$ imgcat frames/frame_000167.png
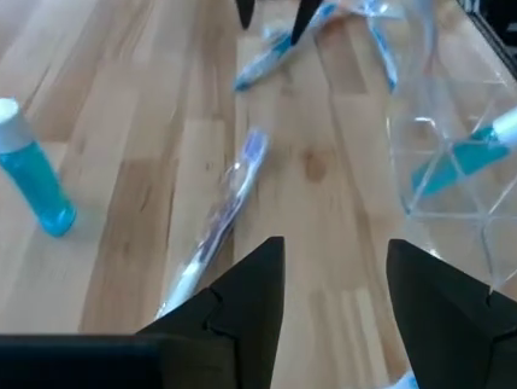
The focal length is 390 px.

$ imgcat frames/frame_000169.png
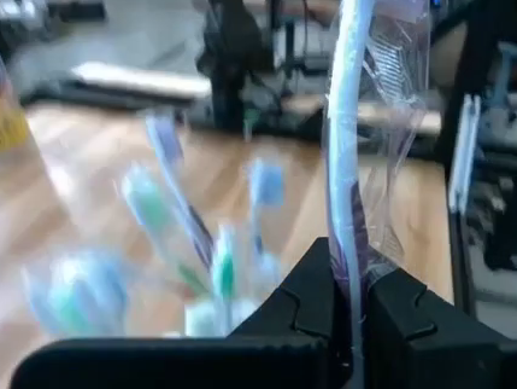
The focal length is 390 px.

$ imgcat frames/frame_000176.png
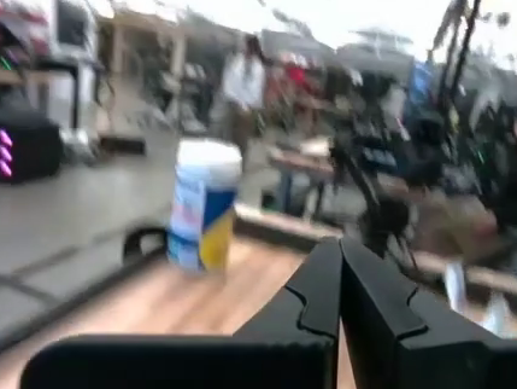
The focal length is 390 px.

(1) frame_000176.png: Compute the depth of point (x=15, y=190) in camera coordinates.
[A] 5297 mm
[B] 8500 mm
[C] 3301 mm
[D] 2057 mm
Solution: C
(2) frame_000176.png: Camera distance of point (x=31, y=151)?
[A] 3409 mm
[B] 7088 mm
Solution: A
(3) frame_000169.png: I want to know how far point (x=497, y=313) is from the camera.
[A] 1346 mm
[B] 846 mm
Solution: A
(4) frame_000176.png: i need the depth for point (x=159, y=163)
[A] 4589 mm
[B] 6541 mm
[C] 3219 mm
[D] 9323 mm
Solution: A
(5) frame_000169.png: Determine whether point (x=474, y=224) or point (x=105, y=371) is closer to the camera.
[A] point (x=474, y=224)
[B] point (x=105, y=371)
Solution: B
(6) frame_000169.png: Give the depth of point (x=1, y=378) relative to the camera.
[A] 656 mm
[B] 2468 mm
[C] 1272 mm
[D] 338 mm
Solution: D
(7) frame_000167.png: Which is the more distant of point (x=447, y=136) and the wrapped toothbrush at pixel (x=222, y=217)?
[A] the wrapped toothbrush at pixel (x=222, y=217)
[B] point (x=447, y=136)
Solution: B
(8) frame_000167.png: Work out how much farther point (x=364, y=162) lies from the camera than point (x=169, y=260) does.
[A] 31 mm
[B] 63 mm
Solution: B
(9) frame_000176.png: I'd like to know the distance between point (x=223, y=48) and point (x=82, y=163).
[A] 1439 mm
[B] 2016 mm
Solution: B
